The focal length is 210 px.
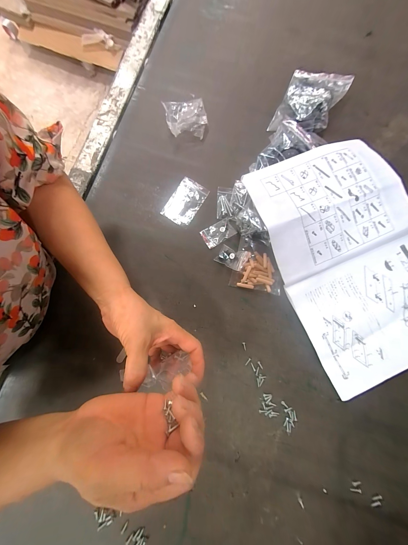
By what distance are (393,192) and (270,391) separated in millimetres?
424

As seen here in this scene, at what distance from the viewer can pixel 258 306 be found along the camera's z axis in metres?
0.372

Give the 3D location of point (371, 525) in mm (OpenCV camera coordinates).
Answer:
(247, 372, 319)

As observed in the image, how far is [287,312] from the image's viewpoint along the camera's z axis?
36.9cm

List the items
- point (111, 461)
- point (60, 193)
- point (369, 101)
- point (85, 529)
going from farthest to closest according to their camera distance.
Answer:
point (369, 101) → point (85, 529) → point (60, 193) → point (111, 461)

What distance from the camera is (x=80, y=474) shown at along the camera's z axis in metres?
0.132

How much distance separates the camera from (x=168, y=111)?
42.9cm

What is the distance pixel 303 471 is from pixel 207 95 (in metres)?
0.719

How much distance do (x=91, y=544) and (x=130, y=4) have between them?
2356 millimetres

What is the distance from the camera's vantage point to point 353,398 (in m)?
0.348

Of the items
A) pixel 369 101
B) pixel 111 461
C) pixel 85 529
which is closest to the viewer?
pixel 111 461

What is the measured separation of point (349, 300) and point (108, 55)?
211.3 cm

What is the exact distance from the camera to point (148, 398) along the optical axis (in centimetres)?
20.1

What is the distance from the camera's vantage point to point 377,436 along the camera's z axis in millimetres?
343

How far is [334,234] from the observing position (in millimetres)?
366

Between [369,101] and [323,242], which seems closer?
[323,242]

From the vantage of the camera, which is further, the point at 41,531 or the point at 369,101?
the point at 369,101

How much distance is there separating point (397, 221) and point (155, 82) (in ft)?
1.892

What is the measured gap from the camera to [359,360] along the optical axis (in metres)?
0.362

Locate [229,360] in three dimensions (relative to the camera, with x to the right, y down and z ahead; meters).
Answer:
(0.042, 0.149, 0.356)

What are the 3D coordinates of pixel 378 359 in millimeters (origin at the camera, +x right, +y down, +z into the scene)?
(294, 147, 362)

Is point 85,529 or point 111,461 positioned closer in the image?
point 111,461

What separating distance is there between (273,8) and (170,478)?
884mm
